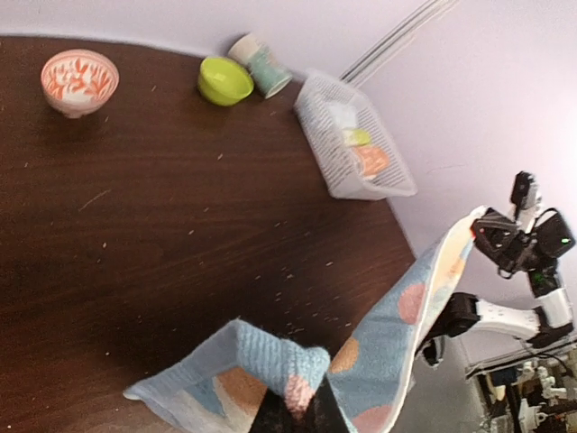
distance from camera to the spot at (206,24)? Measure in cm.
It's about 54.2 cm away.
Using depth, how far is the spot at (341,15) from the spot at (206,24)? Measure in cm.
It comes to 35.6 cm.
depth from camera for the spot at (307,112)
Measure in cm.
It's about 68.2 cm away.
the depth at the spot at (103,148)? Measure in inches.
I'd estimate 14.1 in.
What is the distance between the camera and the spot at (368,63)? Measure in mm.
Estimated at 868 mm.
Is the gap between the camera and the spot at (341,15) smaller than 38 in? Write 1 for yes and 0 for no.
1
